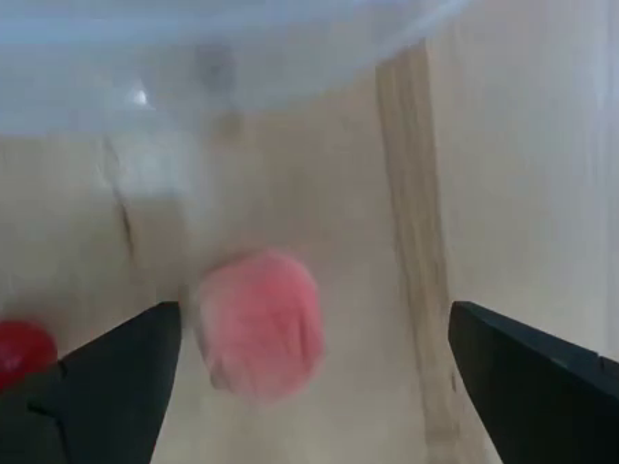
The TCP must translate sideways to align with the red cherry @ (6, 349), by 3 inches left.
